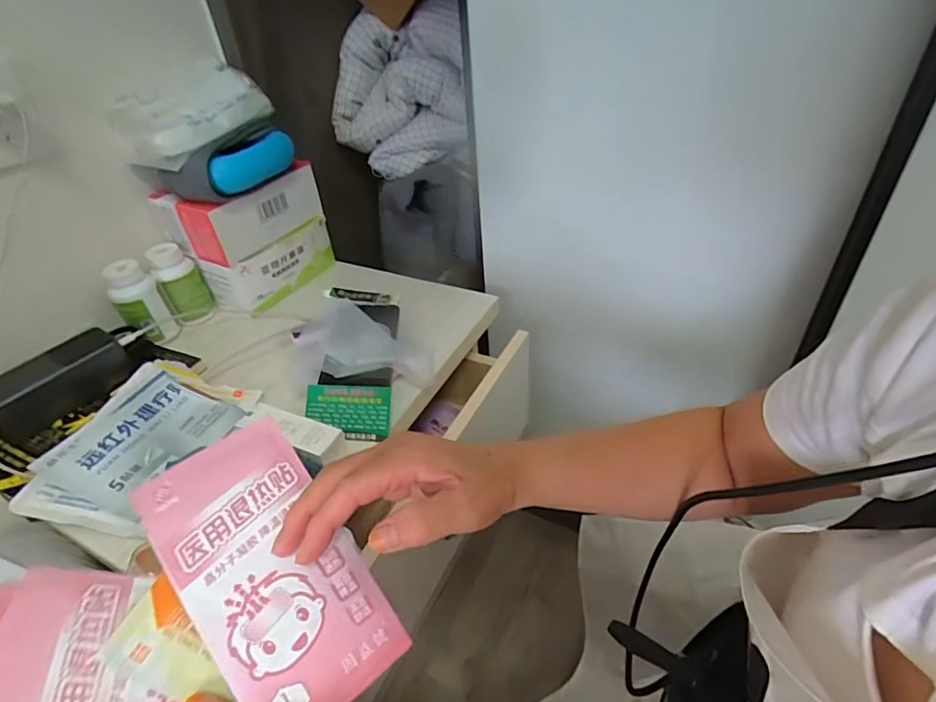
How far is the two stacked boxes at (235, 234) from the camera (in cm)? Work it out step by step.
Edge pixels: (164, 230), (319, 193)
Real size ≈ 21.8 cm
Apparent size = sqrt((319 - 164)^2 + (230 - 193)^2) = 159 px
Focal length ≈ 500 px
Distance from the camera = focal length * real size / apparent size = 500 * 21.8 / 159 = 68.6 cm
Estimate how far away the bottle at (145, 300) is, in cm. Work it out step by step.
Edge pixels: (117, 260), (159, 342)
Real size ≈ 11.2 cm
Apparent size = sqrt((159 - 117)^2 + (342 - 260)^2) = 92 px
Distance from the camera = focal length * real size / apparent size = 500 * 11.2 / 92 = 60.9 cm
